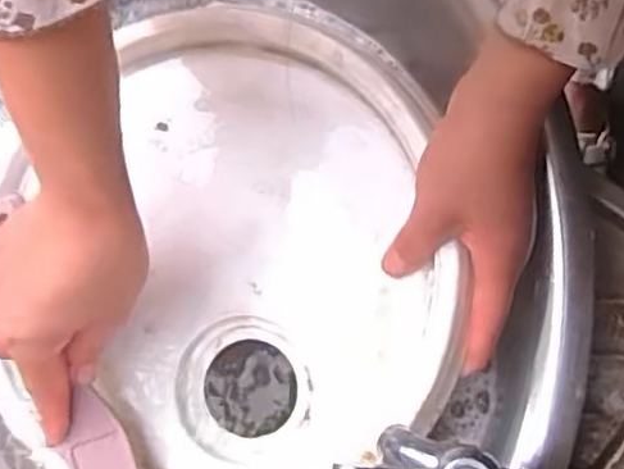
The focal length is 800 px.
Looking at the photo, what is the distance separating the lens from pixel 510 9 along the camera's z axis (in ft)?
1.16

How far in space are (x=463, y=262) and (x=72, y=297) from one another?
19.8 cm

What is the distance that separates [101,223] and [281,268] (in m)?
0.12

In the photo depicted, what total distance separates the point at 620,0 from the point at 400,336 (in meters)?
0.21

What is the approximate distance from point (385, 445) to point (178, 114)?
23.5cm

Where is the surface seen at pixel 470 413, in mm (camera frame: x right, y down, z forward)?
(94, 105, 460)

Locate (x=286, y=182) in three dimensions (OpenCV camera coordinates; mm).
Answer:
(-13, -30, 471)

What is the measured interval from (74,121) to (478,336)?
227 mm

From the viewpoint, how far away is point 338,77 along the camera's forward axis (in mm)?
460

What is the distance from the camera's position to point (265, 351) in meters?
0.48

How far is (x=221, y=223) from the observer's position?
481 mm

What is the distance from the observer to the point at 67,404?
1.465 ft

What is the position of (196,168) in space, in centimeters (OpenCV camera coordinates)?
(-6.7, -3.9, 48.7)

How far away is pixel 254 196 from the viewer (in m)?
0.48

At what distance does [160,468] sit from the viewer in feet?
1.55

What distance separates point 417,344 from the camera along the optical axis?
1.425ft

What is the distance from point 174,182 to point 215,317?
84mm

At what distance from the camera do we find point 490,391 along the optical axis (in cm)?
45.9
